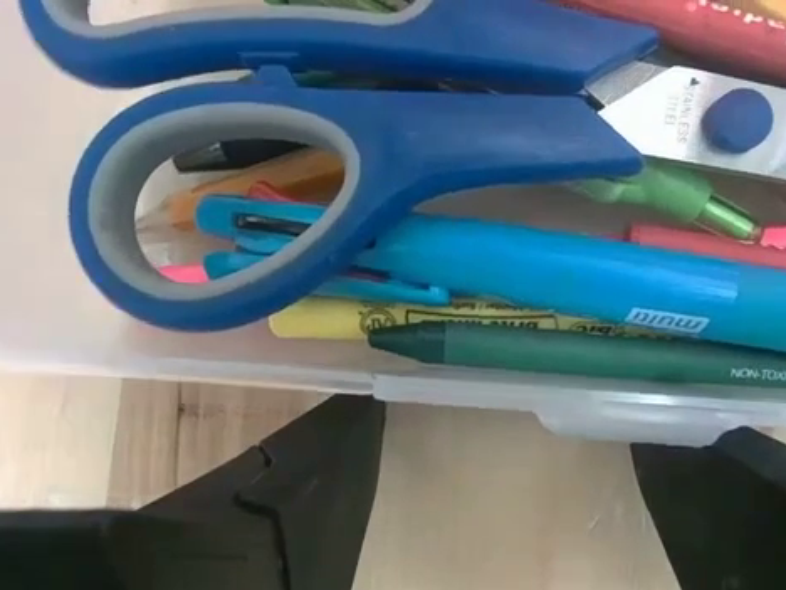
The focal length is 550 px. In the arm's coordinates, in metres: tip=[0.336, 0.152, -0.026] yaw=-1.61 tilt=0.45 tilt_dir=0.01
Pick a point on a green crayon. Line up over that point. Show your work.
Green crayon: at (620, 357)
Going straight down, the gripper lands at: (506, 400)
Gap right in the image: about 0.016 m
Gap up in the image: about 0.009 m
Image right, in the arm's axes = (cos(yaw), sin(yaw)) = (cos(-1.61), sin(-1.61)) = (-0.039, -0.999)
Image up, in the arm's axes = (-sin(yaw), cos(yaw)) = (0.999, -0.039)
Move = gap right * image right + gap up * image up = 0.016 * (-0.039, -0.999) + 0.009 * (0.999, -0.039) = (0.008, -0.016) m
Goal = tip + move = (0.336, 0.152) + (0.008, -0.016) = (0.344, 0.136) m
Distance to move = sqrt(0.008^2 + (-0.016)^2) = 0.018 m
Lined up before the move (within 0.02 m)? 0.018 < 0.02, so yes
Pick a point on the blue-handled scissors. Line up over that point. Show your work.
Blue-handled scissors: at (368, 143)
Going straight down, the gripper lands at: (506, 400)
Gap right in the image: about -0.020 m
Gap up in the image: about 0.036 m
Image right, in the arm's axes = (cos(yaw), sin(yaw)) = (cos(-1.61), sin(-1.61)) = (-0.039, -0.999)
Image up, in the arm's axes = (-sin(yaw), cos(yaw)) = (0.999, -0.039)
Move = gap right * image right + gap up * image up = -0.020 * (-0.039, -0.999) + 0.036 * (0.999, -0.039) = (0.037, 0.019) m
Goal = tip + move = (0.336, 0.152) + (0.037, 0.019) = (0.373, 0.171) m
Distance to move = sqrt(0.037^2 + 0.019^2) = 0.042 m
Lined up before the move (within 0.02 m)? 0.042 >= 0.02, so no
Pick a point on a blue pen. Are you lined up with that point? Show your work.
Blue pen: at (620, 303)
Going straight down, the gripper lands at: (506, 400)
Gap right in the image: about 0.013 m
Gap up in the image: about 0.017 m
Image right, in the arm's axes = (cos(yaw), sin(yaw)) = (cos(-1.61), sin(-1.61)) = (-0.039, -0.999)
Image up, in the arm's axes = (-sin(yaw), cos(yaw)) = (0.999, -0.039)
Move = gap right * image right + gap up * image up = 0.013 * (-0.039, -0.999) + 0.017 * (0.999, -0.039) = (0.016, -0.014) m
Goal = tip + move = (0.336, 0.152) + (0.016, -0.014) = (0.352, 0.138) m
Distance to move = sqrt(0.016^2 + (-0.014)^2) = 0.021 m
Lined up (within 0.02 m)? 0.021 >= 0.02, so no
